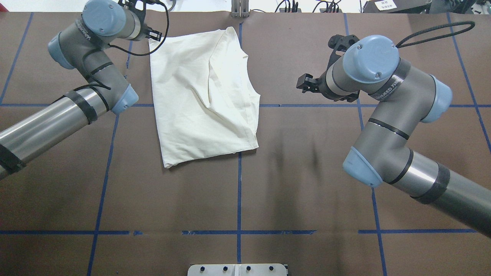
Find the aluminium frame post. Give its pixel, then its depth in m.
(239, 8), 0.990 m
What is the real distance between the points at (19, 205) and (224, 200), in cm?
58.4
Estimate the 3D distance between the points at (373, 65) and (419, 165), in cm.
19.2
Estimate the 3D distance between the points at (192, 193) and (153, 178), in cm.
13.0
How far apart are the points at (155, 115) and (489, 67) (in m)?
1.189
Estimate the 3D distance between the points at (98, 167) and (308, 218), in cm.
65.0
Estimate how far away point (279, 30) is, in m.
1.017
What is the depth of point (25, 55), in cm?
95.5
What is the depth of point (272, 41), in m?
0.992
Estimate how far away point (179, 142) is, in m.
0.826
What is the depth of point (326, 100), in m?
0.908
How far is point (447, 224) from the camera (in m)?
0.772
